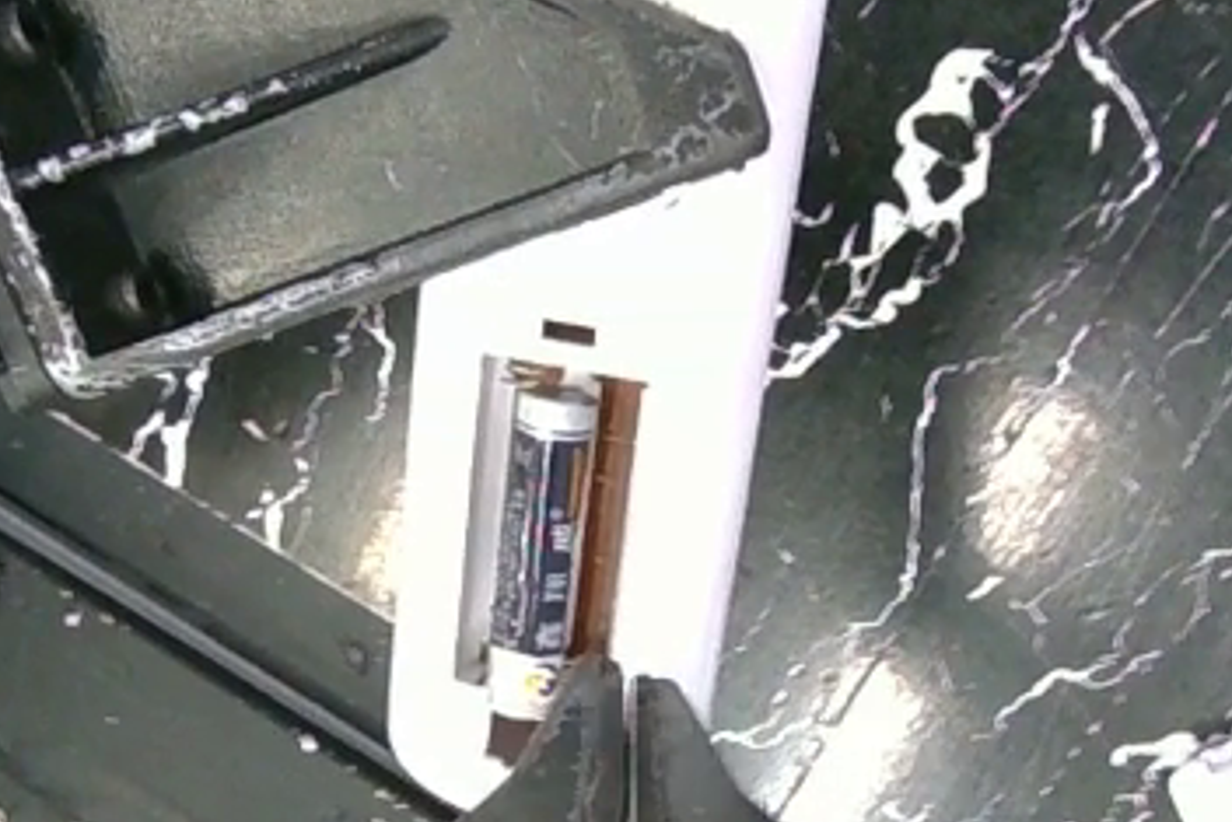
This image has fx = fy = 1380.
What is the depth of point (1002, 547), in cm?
34.4
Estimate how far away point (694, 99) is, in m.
0.14
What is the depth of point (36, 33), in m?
0.15
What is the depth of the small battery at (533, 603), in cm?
18.3
